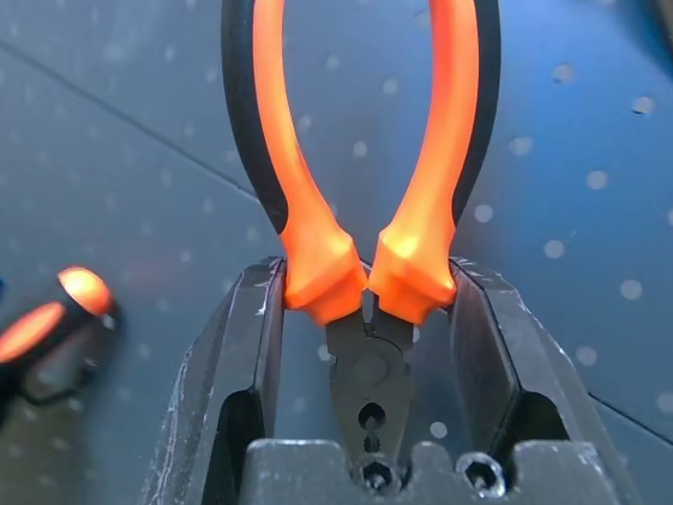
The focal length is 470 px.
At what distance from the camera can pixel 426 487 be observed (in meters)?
0.068

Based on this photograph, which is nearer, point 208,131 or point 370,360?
point 370,360

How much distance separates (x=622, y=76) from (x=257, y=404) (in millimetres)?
149

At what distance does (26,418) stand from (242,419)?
0.741 ft

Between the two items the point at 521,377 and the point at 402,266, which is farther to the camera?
the point at 402,266

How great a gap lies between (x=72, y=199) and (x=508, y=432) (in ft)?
0.732

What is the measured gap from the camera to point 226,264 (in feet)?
0.664

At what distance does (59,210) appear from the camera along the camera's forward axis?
236mm

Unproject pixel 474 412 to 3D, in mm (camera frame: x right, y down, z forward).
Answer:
(33, 38, 114)

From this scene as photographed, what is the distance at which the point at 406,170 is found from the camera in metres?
0.173

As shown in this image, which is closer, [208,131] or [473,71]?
[473,71]

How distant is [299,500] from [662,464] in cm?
13.8

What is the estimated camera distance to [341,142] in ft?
0.597

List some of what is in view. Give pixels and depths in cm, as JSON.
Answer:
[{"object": "pliers", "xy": [444, 139], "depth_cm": 12.2}]

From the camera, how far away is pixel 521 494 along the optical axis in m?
0.067

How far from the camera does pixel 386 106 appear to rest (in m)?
0.176

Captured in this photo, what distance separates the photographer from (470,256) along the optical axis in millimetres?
166

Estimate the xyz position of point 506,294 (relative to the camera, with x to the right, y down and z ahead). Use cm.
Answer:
(4.2, 1.1, 11.9)
